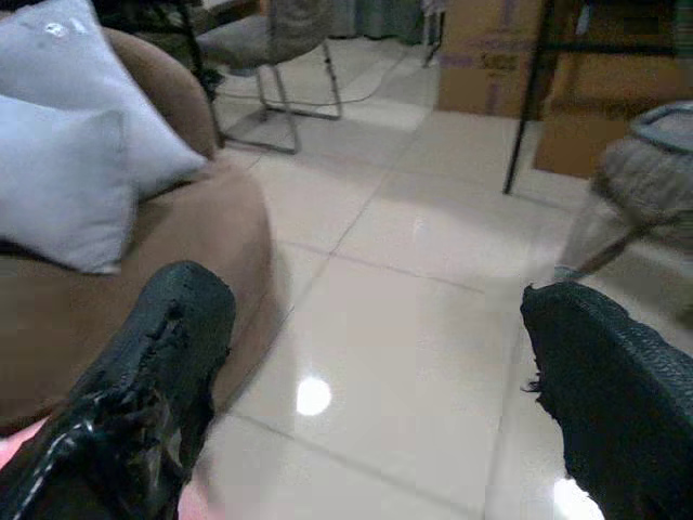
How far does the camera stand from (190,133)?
98.5cm

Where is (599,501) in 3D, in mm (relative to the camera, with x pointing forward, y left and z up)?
(73, -42, -41)

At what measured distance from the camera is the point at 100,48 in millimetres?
831

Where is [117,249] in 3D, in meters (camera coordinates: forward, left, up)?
(0.689, 0.359, 0.010)

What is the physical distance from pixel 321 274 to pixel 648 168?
2.637 ft

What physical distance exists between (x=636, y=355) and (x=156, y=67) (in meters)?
1.053

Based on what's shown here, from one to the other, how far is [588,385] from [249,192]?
2.946 ft

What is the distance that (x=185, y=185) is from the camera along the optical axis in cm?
91.4

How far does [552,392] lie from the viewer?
0.091m

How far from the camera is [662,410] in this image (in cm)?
6.2

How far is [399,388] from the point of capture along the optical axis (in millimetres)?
972

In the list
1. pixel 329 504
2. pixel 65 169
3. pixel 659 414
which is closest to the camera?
pixel 659 414

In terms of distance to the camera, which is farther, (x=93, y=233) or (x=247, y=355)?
(x=247, y=355)

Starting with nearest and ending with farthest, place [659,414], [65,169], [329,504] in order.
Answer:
1. [659,414]
2. [65,169]
3. [329,504]

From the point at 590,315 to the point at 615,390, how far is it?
1.4 centimetres

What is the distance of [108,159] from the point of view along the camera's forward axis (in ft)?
2.095

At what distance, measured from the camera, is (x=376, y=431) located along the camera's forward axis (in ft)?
2.968

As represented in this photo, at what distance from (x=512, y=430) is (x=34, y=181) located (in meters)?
0.946

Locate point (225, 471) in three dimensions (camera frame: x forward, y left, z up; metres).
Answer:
(0.854, 0.235, -0.418)

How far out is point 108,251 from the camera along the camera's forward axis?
0.675 meters

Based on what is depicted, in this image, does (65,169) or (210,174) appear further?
(210,174)

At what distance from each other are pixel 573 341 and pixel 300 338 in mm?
1033

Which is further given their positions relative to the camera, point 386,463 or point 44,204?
point 386,463
